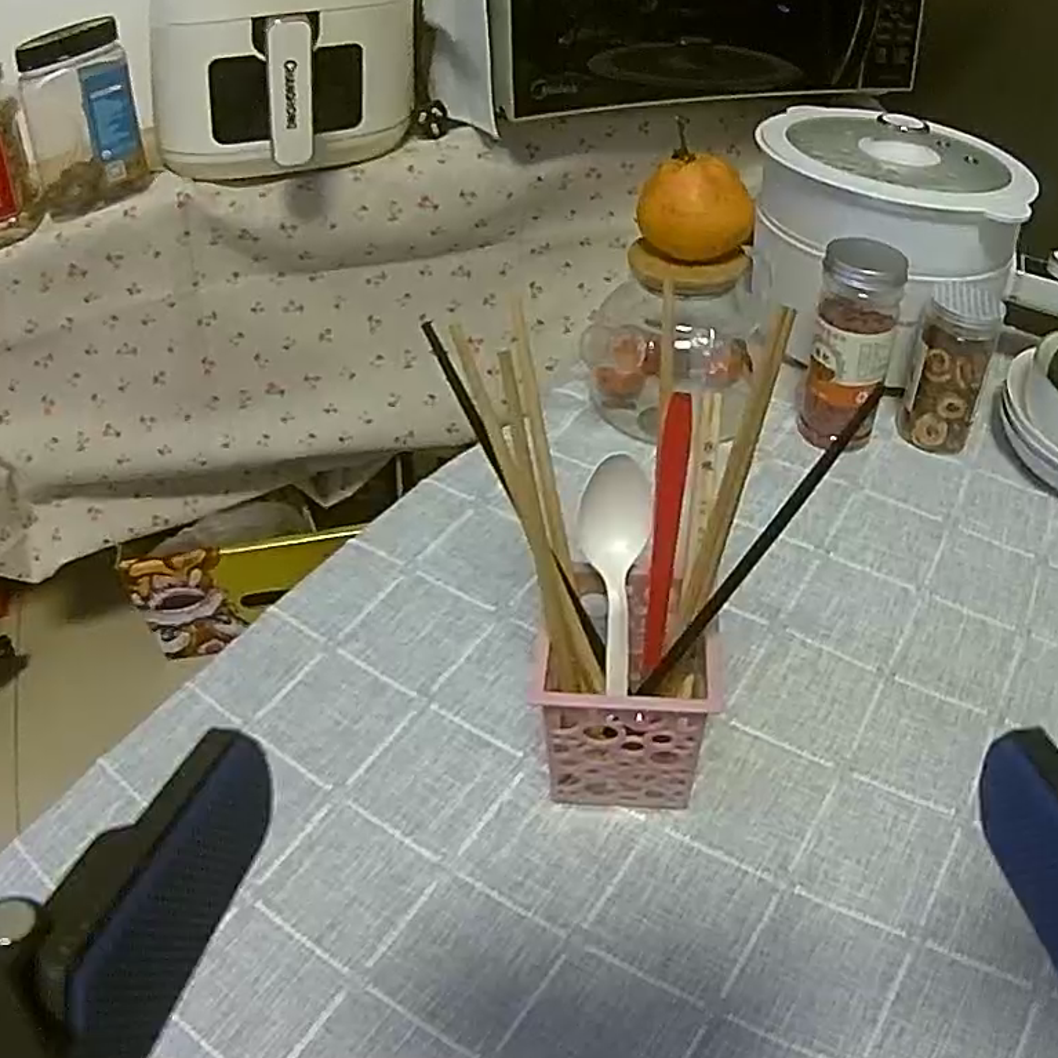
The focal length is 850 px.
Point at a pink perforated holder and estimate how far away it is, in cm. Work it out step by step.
Pixel: (609, 748)
Opposite edges: (540, 724), (710, 720)
Size in the image = sqrt((710 - 540)**2 + (724 - 720)**2) = 170 px
Actual size ~ 7.1 cm
Distance from the camera = focal length * actual size / size in the image = 850 * 7.1 / 170 = 35.5 cm
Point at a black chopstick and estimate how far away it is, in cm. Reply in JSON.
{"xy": [563, 580], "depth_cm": 36.4}
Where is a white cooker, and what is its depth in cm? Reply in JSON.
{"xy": [938, 193], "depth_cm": 55.0}
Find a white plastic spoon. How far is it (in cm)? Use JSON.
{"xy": [617, 498], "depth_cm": 35.8}
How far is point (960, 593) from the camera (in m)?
0.507
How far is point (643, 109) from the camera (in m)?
0.724
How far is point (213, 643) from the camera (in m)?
0.748
